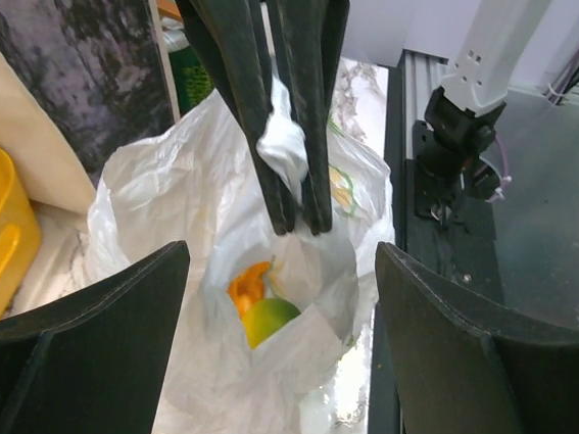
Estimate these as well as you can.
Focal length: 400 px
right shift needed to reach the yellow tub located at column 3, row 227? No
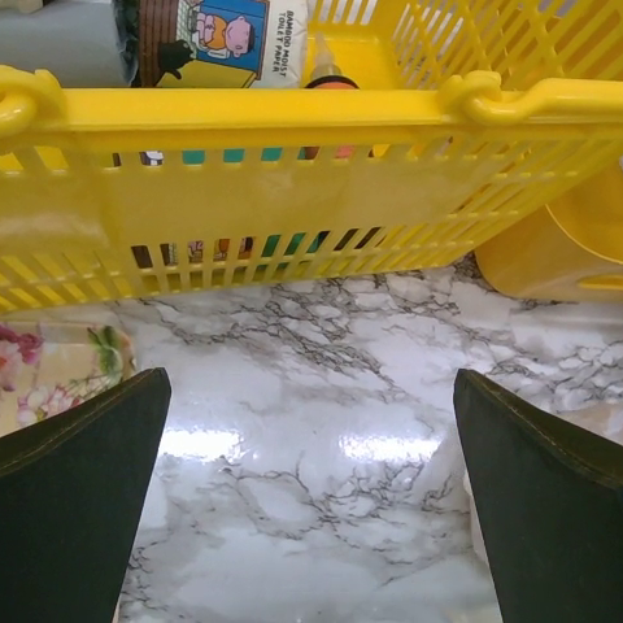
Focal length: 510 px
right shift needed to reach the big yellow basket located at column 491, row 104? Yes
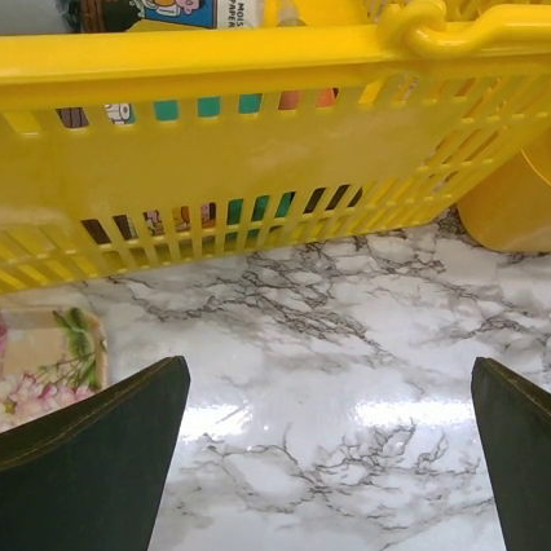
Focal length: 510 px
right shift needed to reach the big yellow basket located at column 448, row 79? Yes
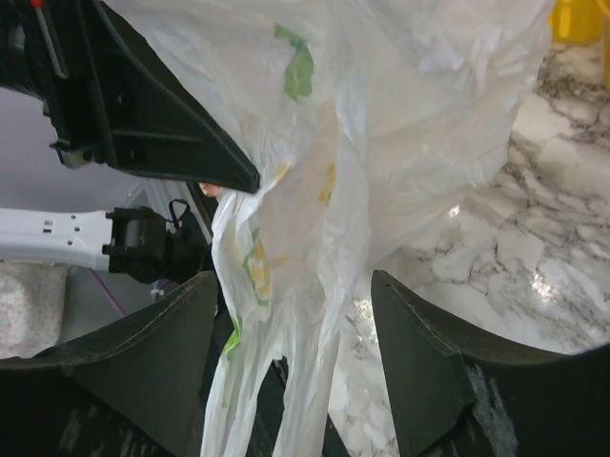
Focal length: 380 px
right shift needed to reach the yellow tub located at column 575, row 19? Yes
